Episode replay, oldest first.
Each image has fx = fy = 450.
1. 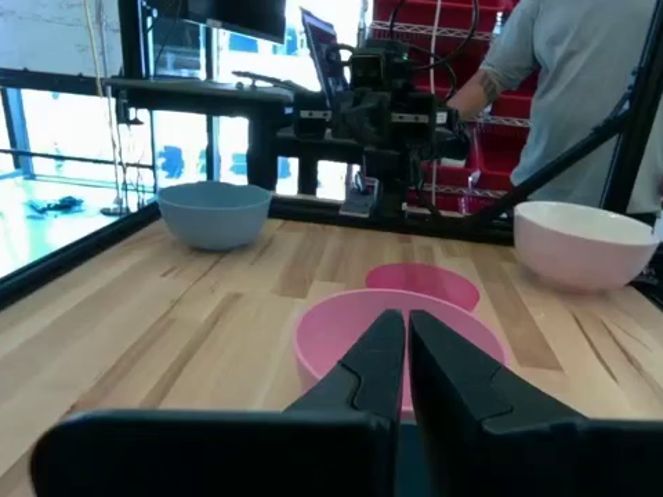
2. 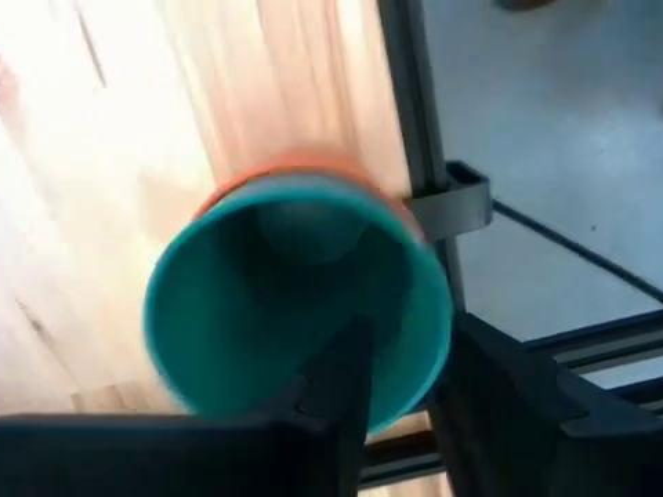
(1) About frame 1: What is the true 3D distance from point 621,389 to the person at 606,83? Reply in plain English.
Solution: Around 691 millimeters.
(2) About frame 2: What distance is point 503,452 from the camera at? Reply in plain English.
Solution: The depth is 68 millimeters.
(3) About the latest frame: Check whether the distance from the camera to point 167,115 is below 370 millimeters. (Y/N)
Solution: Y.
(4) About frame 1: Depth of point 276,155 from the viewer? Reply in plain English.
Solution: Estimated at 1115 millimeters.
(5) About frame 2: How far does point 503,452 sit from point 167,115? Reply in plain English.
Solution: My estimate is 207 millimeters.
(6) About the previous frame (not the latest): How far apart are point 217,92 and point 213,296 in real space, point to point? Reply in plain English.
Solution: Somewhere around 729 millimeters.
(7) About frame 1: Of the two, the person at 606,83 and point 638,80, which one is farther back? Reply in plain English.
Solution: The farther one is the person at 606,83.
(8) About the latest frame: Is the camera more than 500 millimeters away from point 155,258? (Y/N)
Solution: N.
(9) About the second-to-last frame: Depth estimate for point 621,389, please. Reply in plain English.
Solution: I'd estimate 371 millimeters.
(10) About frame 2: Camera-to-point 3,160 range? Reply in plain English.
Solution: Point 3,160 sits about 227 millimeters away.
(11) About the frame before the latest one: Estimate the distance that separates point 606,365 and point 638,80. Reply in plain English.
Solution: Approximately 491 millimeters.
